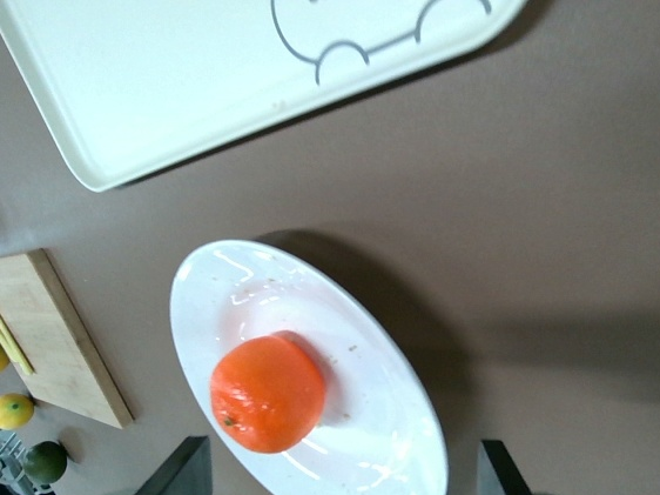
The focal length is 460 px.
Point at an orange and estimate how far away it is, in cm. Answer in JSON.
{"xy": [267, 385], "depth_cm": 25.0}
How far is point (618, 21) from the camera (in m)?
0.14
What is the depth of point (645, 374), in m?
0.18
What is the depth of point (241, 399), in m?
0.25
